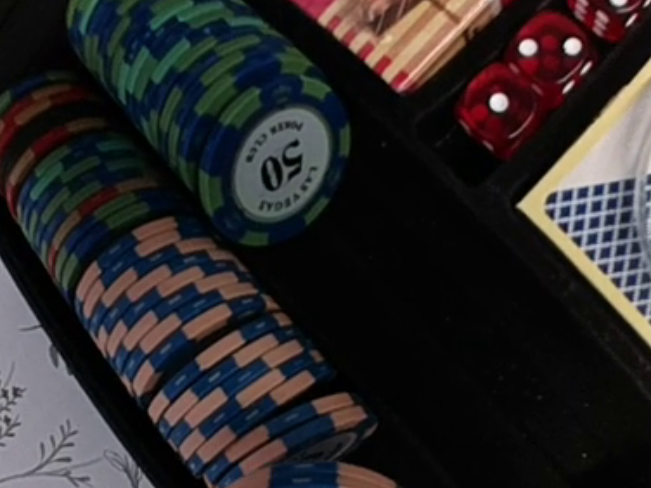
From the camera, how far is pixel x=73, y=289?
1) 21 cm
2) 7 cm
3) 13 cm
3
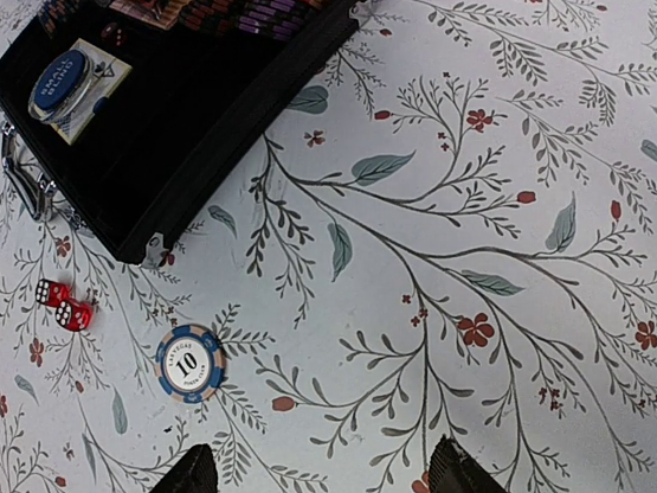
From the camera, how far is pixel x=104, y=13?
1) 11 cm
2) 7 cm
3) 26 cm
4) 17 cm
3
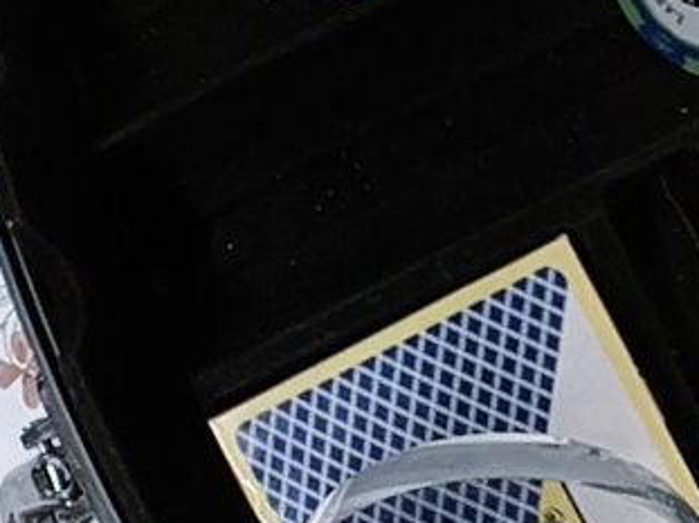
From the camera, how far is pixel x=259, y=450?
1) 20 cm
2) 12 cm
2
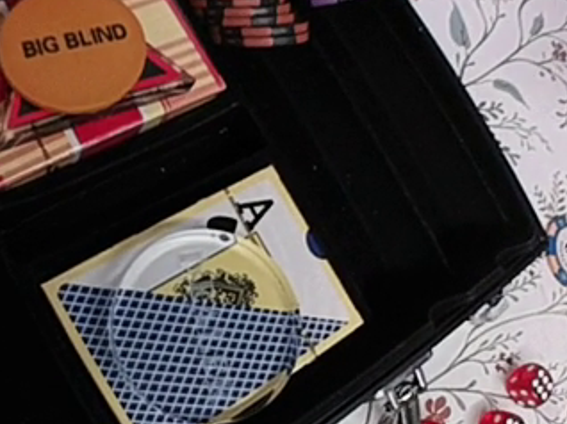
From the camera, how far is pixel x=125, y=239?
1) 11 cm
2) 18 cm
2
